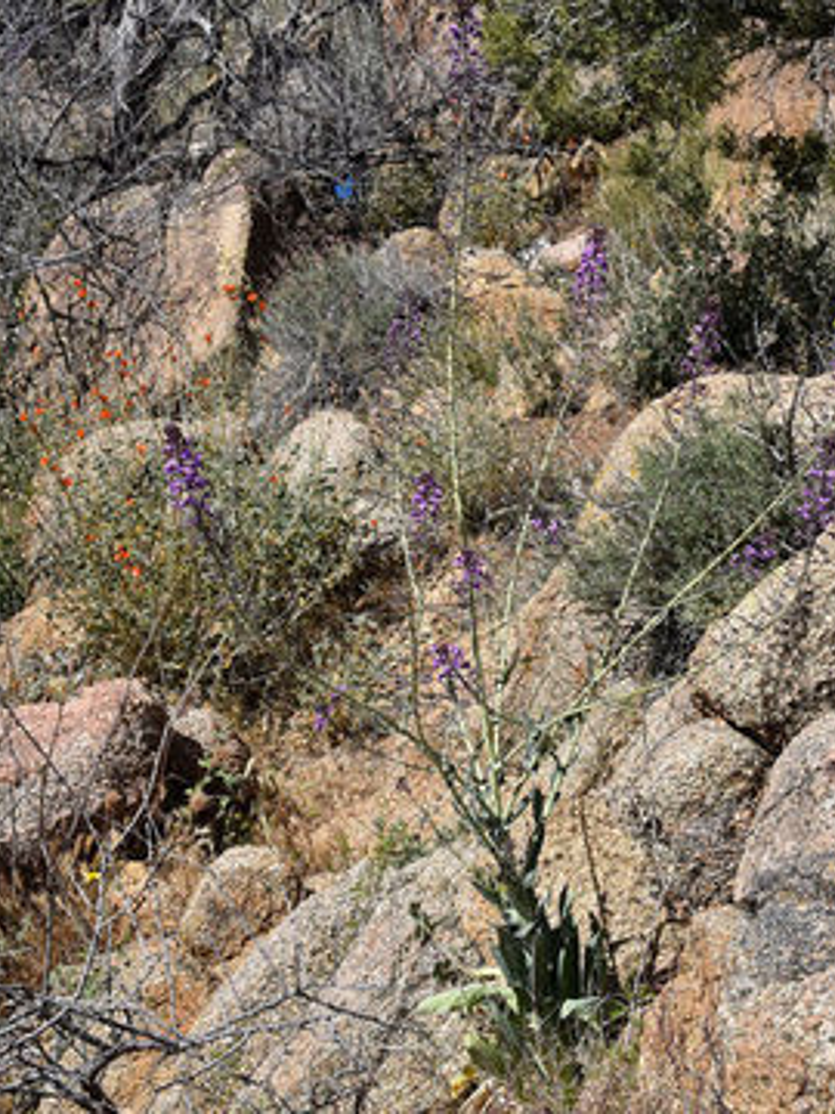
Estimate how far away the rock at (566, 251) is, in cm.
871.1
